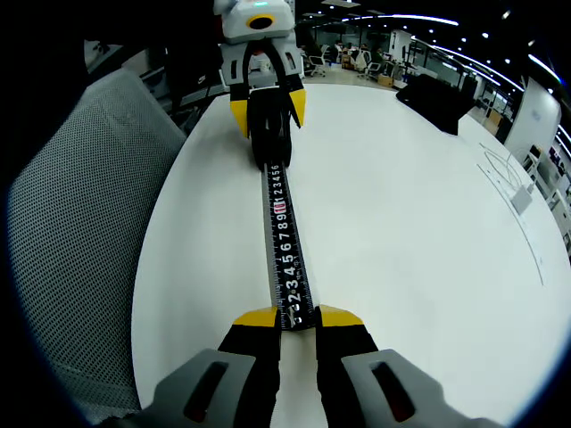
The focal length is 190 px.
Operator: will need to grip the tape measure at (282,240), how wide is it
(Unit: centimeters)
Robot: roughly 2.5 centimeters
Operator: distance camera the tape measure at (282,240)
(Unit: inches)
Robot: roughly 5.9 inches
